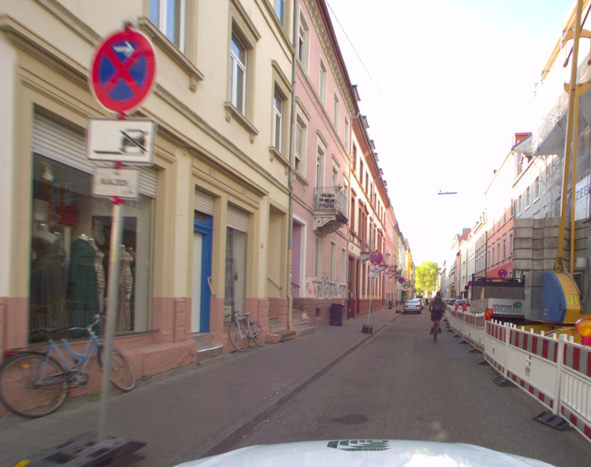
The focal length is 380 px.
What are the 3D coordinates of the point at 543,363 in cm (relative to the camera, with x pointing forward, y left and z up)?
(443, -335, -170)

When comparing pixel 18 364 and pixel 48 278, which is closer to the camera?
pixel 18 364

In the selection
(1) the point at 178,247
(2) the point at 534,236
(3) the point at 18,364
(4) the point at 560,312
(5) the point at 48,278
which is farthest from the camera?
(2) the point at 534,236

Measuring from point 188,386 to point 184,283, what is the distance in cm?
229

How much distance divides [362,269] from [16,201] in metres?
23.4

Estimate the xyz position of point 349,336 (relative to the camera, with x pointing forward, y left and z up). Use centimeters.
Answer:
(1258, -191, -352)

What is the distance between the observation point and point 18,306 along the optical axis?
462 centimetres

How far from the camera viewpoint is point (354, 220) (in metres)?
23.8

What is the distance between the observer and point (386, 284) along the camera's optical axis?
43.3 metres

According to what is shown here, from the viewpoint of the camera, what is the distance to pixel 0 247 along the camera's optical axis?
453 centimetres

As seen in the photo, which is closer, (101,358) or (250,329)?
(101,358)

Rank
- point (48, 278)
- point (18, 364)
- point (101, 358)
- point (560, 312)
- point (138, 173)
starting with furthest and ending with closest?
point (560, 312) > point (48, 278) > point (101, 358) > point (18, 364) > point (138, 173)

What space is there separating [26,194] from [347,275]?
699 inches

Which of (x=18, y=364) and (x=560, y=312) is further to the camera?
(x=560, y=312)

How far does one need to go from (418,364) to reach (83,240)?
6.54 metres

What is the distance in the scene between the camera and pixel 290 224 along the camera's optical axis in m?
12.6

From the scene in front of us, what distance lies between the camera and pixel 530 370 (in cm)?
485

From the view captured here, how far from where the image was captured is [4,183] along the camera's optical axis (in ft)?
15.2

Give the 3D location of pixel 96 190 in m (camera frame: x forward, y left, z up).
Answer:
(3.21, 1.46, 0.28)

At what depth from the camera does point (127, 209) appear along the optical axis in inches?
290

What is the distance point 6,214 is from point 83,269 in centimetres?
175

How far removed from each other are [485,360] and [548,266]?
3658 mm

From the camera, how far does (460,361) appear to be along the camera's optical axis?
7.95 m
